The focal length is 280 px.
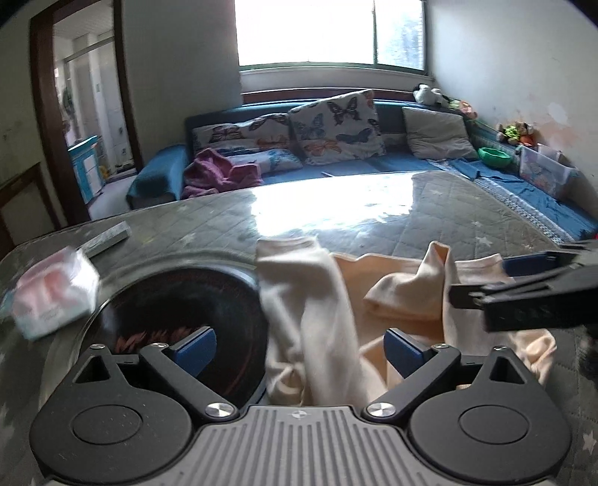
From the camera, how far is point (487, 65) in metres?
1.571

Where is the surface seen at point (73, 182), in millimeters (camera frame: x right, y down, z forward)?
(-1894, -669, 1663)

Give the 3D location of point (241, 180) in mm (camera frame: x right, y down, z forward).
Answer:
(-292, -402, 1300)

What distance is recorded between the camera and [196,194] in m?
1.200

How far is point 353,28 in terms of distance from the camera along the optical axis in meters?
1.993

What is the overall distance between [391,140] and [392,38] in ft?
4.937

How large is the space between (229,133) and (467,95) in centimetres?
223.3

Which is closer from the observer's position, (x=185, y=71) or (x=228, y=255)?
(x=228, y=255)

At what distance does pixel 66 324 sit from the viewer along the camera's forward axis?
24.8 centimetres

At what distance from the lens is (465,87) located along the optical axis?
1.950m

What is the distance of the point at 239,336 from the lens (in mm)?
256

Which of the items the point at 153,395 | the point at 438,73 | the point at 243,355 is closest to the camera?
the point at 153,395

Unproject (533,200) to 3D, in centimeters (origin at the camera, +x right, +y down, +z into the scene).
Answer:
(136.6, -36.9, 118.8)

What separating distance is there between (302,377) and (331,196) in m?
0.360

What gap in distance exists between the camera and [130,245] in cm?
39.2

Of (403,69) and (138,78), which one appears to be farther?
(403,69)

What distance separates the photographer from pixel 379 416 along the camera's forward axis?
58 millimetres

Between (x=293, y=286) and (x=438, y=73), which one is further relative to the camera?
(x=438, y=73)

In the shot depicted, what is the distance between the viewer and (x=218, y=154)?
140.2 centimetres

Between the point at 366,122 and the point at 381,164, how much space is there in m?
0.352

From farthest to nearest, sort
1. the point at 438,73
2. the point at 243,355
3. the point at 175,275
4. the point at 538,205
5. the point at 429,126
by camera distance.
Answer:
the point at 438,73, the point at 429,126, the point at 538,205, the point at 175,275, the point at 243,355

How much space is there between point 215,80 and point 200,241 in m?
1.687
